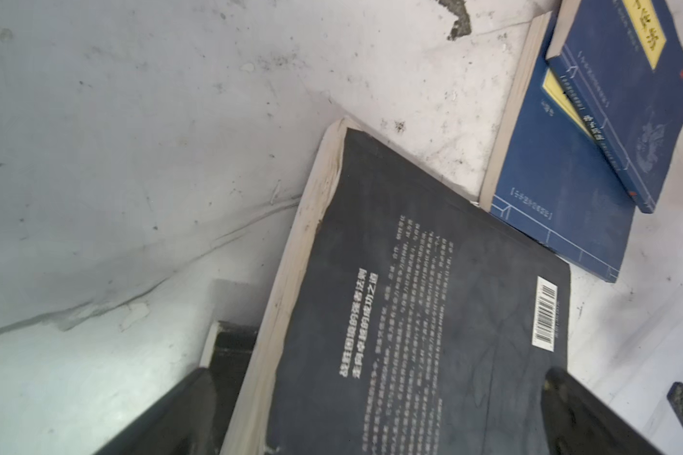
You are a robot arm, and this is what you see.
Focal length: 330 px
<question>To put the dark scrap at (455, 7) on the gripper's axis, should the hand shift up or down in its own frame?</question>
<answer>up</answer>
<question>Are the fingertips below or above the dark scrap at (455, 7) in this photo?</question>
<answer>below</answer>
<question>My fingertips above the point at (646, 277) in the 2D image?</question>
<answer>no</answer>
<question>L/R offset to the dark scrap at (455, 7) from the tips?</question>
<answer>4.5 cm right</answer>
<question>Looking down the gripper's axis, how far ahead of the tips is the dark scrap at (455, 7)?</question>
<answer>15.1 cm</answer>
